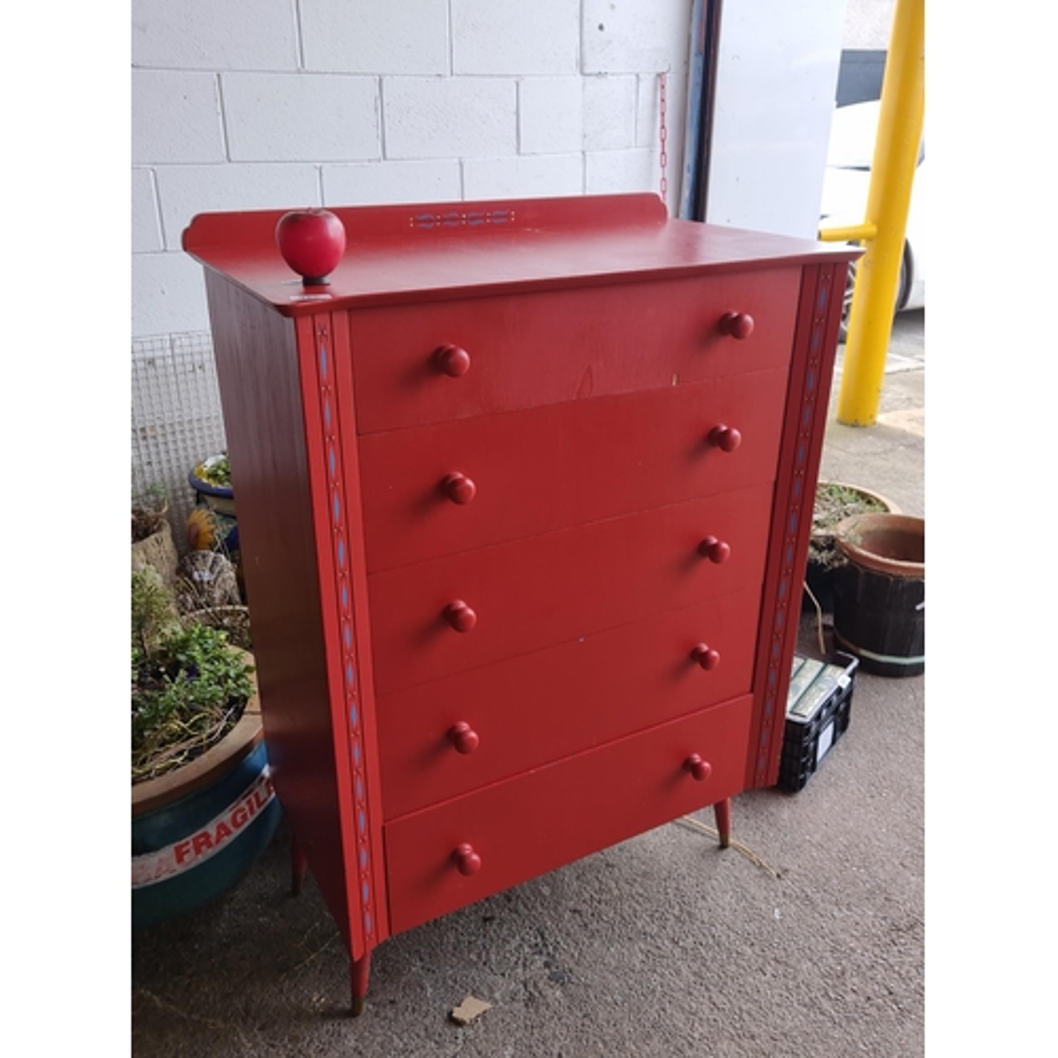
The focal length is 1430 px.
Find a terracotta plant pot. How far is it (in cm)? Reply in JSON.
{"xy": [881, 593], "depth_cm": 300.4}
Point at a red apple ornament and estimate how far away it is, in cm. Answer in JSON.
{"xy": [312, 244], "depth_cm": 179.3}
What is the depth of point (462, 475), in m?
1.934
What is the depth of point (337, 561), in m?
1.898
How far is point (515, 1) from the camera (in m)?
3.071
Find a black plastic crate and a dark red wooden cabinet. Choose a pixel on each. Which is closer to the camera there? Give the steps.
Black plastic crate: at (815, 716), depth ≈ 265.5 cm
Dark red wooden cabinet: at (515, 525), depth ≈ 200.5 cm
Depths: 200.5 < 265.5
Closer to the camera: dark red wooden cabinet
